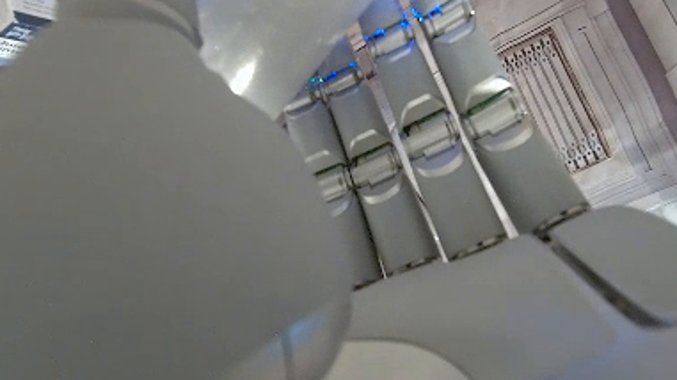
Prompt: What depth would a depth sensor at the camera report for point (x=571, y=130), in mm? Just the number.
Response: 527

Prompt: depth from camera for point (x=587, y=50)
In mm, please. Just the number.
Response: 512

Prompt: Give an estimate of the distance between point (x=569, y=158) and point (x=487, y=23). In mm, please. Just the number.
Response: 212

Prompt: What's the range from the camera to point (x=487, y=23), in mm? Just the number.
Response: 556

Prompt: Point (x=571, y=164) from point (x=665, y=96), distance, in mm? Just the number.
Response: 136

